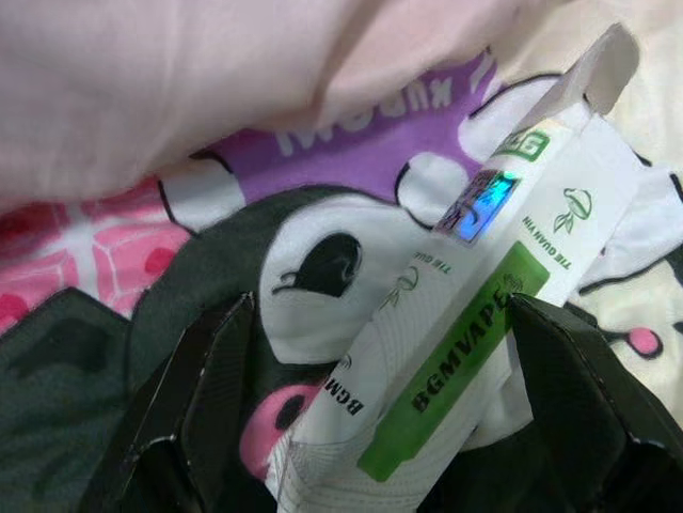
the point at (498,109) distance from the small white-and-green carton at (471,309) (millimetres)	64
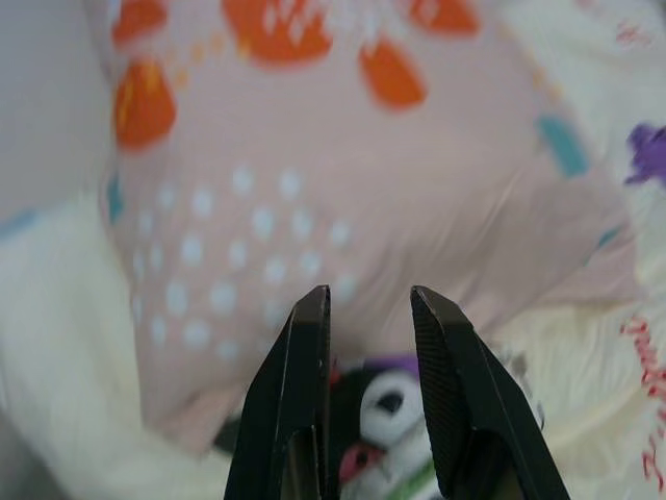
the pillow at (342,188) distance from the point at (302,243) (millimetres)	39
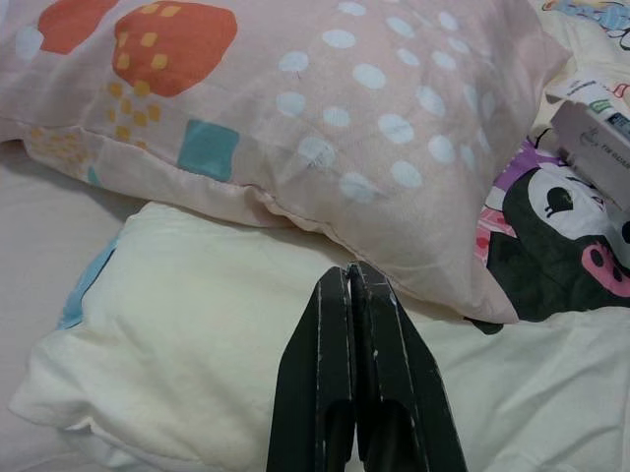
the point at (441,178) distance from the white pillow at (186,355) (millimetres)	131
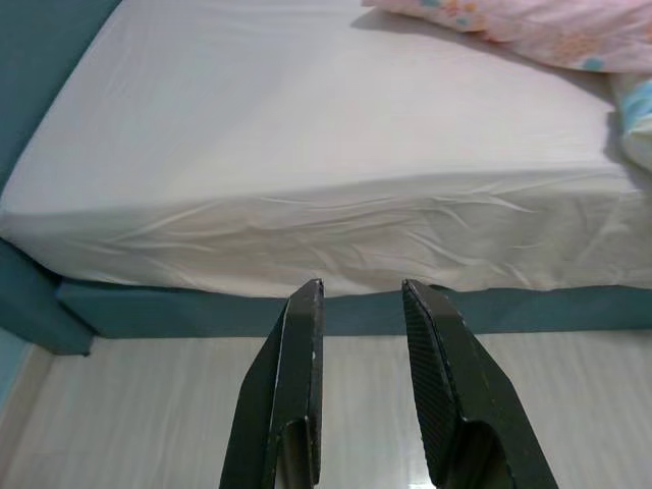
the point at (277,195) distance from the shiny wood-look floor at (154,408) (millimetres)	526
